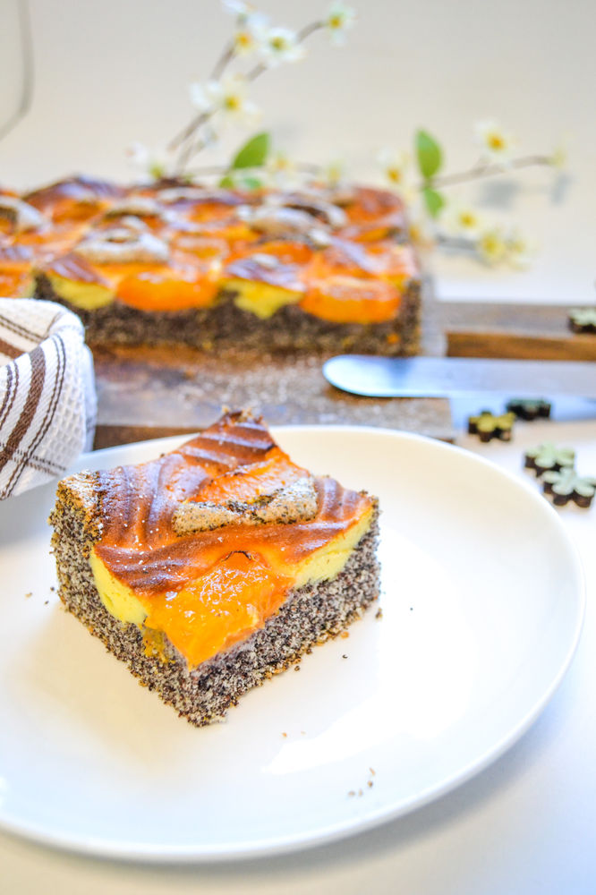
Which is the more faraway one, the surface at (x=514, y=407) or the surface at (x=0, y=379)?

The surface at (x=514, y=407).

Report the depth value at the orange apricot slice located at (x=218, y=606).

399 mm.

What's the camera's distance to the surface at (x=258, y=555)?

417 mm.

Is the camera more than 1000 mm away from the surface at (x=388, y=669)?

No.

